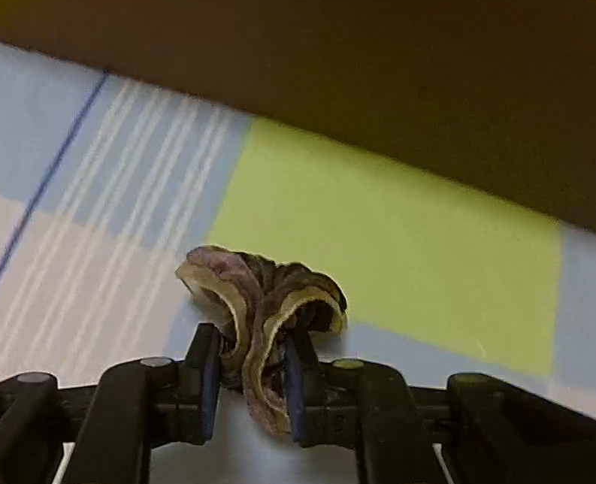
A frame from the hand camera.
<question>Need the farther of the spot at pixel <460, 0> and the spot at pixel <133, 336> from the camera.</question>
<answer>spot at pixel <133, 336></answer>
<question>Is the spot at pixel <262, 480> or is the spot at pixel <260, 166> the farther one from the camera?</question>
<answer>spot at pixel <260, 166></answer>
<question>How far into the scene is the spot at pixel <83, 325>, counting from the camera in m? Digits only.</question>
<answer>0.194</answer>
